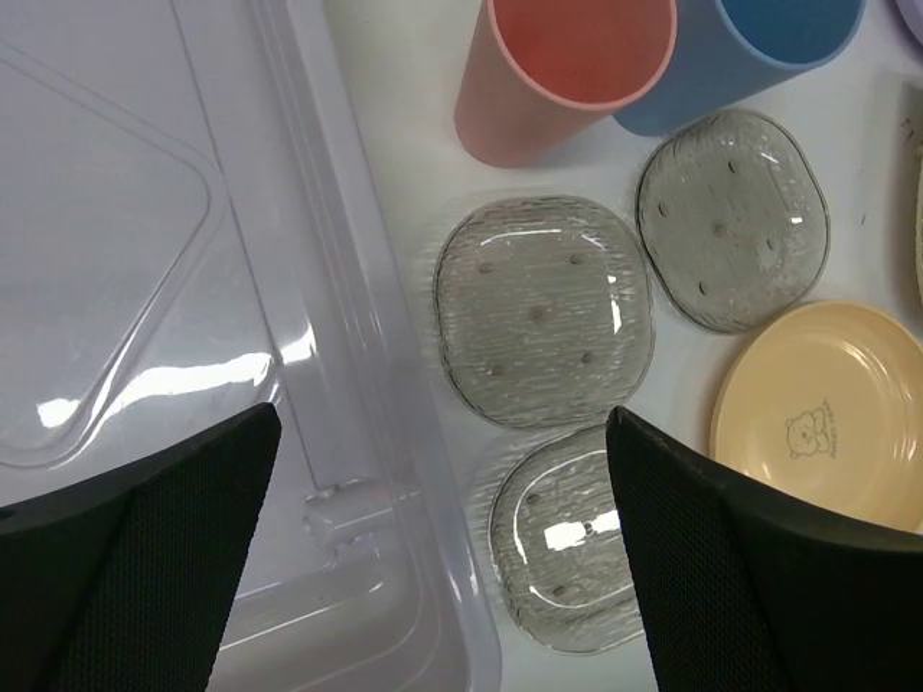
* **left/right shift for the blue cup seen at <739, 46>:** Right 13.3 cm
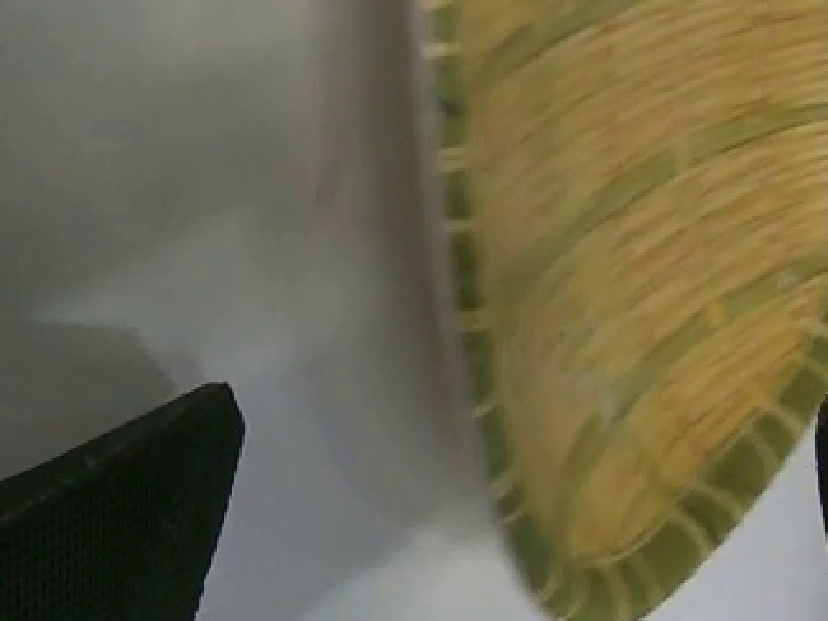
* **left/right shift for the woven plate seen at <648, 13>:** Right 2.4 cm
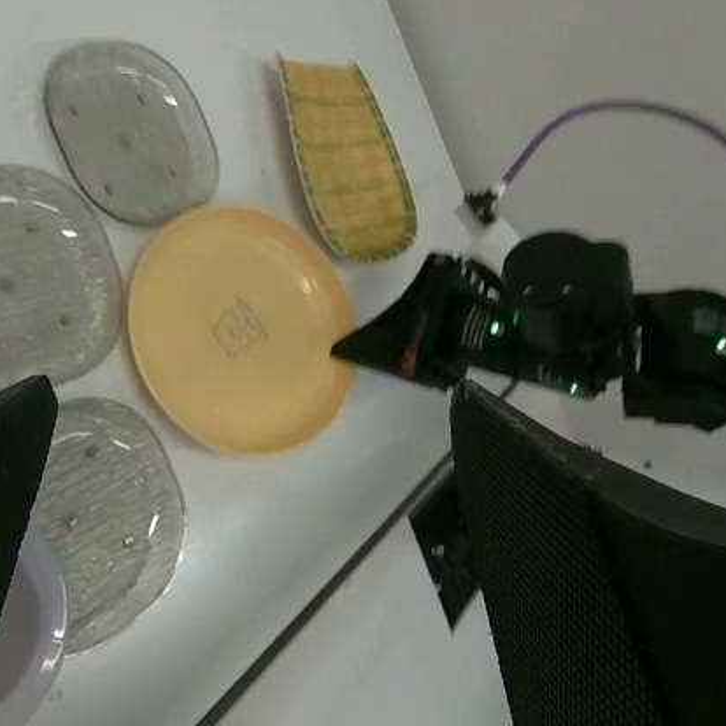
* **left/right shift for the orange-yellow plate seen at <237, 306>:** Left 2.7 cm
